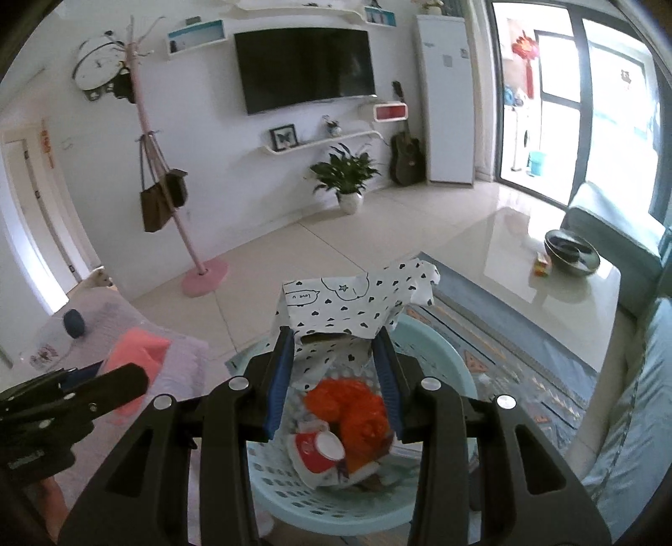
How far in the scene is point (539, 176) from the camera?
2.34 meters

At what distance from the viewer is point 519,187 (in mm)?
2113

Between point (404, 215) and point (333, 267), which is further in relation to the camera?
point (404, 215)

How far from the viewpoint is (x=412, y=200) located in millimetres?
2021

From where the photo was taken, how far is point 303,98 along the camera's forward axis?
1.48 meters

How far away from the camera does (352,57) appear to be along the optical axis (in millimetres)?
1459

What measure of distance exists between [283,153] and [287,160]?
0.14 metres

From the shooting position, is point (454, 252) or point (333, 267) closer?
point (454, 252)

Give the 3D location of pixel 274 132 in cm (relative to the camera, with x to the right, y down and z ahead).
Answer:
(-41.5, -96.0, 153.9)

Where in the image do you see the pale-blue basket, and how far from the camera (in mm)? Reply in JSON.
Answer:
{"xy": [437, 340], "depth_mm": 269}

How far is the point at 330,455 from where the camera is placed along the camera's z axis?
278 millimetres

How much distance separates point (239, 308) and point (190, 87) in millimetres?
1385

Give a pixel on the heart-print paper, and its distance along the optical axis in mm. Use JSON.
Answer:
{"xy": [357, 298], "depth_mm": 138}

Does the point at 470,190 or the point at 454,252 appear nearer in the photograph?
the point at 454,252

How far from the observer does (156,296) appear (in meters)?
1.47

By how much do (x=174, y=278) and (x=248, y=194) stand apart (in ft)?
2.64

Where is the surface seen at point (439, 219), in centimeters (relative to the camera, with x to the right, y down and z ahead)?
(76.0, -39.2, 174.4)

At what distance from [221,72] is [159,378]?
1.73 meters

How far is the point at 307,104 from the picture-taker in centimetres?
156.3
